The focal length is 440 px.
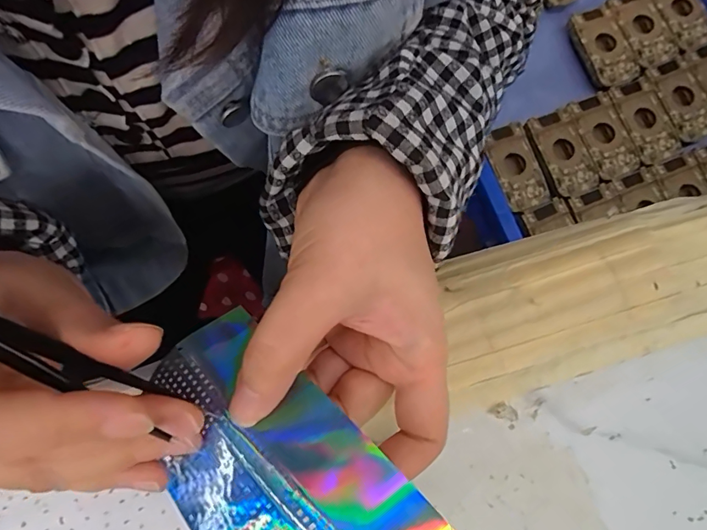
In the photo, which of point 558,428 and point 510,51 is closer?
point 558,428

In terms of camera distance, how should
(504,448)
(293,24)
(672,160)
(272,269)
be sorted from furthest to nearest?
(672,160) → (272,269) → (504,448) → (293,24)

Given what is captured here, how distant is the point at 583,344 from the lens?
0.708 feet

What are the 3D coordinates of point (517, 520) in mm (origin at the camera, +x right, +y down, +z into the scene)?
(79, 123, 204)

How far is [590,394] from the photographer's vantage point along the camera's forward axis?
21.6cm

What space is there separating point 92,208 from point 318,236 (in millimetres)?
196

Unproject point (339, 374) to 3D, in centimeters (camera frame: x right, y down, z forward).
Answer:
(-0.6, 4.7, 18.7)

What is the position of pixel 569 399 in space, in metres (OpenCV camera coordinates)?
(0.109, 0.068, 0.215)

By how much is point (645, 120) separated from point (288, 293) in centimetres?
51.1

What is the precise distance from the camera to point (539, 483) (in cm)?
20.8

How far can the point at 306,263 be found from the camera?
149mm

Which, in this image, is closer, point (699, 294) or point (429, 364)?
point (429, 364)

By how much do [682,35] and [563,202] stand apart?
24.7cm

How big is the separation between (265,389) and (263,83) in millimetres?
124

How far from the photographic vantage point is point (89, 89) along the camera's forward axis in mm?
206

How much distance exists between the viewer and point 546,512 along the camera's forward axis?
20.4 cm

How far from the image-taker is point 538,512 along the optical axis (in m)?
0.204

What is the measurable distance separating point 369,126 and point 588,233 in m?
0.151

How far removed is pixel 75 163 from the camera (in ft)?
0.795

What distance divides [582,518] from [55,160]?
0.318 meters

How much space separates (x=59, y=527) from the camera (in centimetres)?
20.9

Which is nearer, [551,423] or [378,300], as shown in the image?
[378,300]

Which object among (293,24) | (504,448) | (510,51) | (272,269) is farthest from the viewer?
(272,269)
